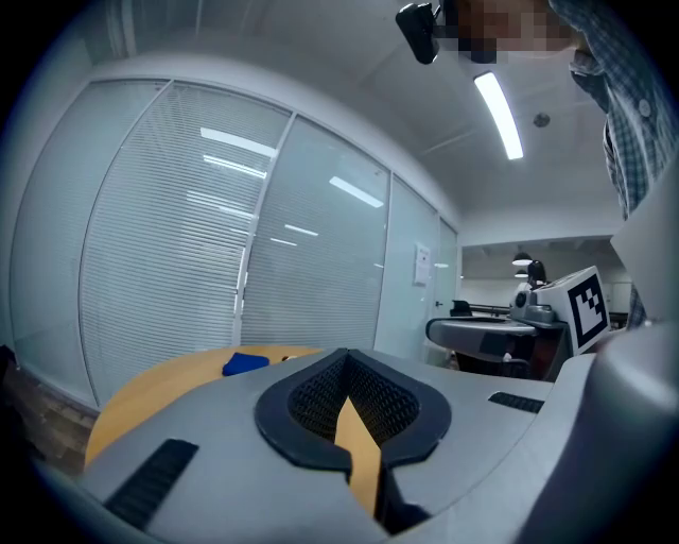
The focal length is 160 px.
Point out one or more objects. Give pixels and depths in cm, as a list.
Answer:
- notebook (246,362): 48.7 cm

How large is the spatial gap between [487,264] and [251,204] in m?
5.252

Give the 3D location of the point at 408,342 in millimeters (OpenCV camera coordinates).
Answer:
(759, 812, 1648)

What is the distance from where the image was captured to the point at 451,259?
7.661ft

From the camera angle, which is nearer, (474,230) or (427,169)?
(427,169)

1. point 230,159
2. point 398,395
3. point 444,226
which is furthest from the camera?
point 444,226

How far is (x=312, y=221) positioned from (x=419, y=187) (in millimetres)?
1592

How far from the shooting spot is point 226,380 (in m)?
0.066

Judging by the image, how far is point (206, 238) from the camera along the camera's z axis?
2.234 feet

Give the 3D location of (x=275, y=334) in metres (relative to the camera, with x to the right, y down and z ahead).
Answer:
(-0.399, 0.379, 0.884)

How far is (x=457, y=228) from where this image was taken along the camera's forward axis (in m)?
2.493

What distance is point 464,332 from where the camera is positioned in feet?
0.414

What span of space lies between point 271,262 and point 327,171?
0.789 meters

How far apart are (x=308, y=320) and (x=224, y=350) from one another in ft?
1.719

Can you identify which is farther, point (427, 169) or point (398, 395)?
point (427, 169)

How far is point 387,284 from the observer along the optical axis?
142.5cm

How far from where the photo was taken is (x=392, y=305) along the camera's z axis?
1459mm

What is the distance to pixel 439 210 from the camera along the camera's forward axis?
205.0cm
